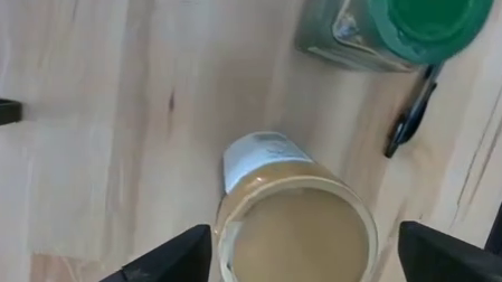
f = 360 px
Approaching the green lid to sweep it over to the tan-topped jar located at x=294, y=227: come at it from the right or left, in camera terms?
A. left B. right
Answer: B
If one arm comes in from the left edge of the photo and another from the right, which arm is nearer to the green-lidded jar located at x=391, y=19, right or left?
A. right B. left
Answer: A
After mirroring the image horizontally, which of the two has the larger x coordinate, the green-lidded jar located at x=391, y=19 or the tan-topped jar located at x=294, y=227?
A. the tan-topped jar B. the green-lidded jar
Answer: A
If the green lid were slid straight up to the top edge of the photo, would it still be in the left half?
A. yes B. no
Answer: B
